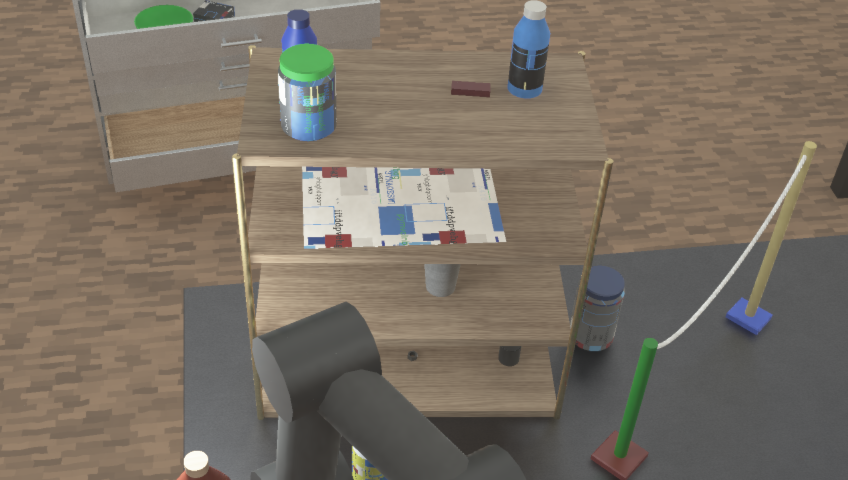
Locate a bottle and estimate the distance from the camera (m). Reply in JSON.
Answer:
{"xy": [529, 52], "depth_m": 1.517}

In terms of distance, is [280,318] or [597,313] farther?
[597,313]

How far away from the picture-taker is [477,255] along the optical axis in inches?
62.48

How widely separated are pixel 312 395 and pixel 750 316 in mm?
1076

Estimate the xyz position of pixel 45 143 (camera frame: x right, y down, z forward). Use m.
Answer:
(-1.165, -0.297, 3.356)

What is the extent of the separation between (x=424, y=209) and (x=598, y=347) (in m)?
0.491

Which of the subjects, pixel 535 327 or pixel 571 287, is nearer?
pixel 535 327

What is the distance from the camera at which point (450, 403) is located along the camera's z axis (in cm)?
184.2

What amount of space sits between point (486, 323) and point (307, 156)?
452 mm

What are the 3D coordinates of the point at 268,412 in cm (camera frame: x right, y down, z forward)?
(-25.9, 28.7, 181.5)

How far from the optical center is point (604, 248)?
3120 millimetres

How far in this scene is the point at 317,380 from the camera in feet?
4.034

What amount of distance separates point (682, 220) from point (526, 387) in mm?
1505

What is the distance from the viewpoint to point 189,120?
3.237 m

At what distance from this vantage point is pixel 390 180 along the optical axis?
1.702m

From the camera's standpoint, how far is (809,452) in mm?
1820

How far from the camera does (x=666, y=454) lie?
1.804m

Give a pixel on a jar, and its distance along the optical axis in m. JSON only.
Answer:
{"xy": [600, 308], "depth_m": 1.881}

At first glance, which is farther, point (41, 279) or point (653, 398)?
point (41, 279)
